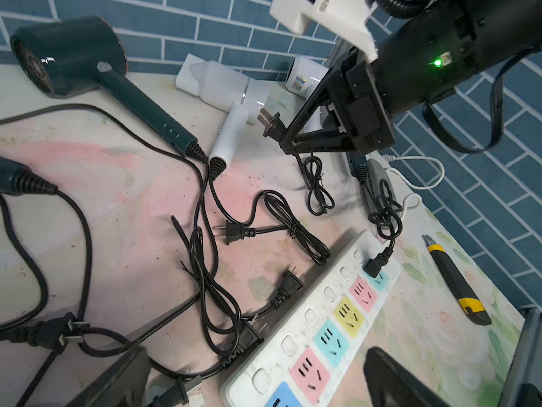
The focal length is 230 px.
Prompt: How much left-right adjustment before the fingers are lined up with the white power strip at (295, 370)?
Response: right by 3.6 cm

Prompt: Fingertips: closer than 8 cm to the black plug at (48, 334)?
Response: no

Prompt: how much further does the gripper need to advance to be level with the white power strip
Response: 7.0 cm

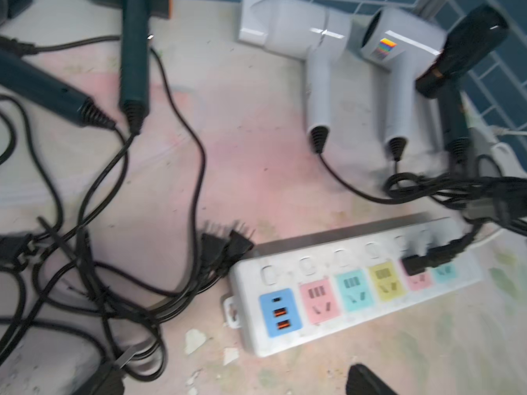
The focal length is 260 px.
Prompt: How much left-right adjustment before the fingers are lined up with the power strip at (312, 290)?
Response: right by 7.2 cm

Prompt: Fingertips: closer than 30 cm to the white hammer-shaped blow dryer at (299, 29)?
Response: no

Prompt: how much further does the gripper need to advance to be level with the power strip
Response: 12.6 cm

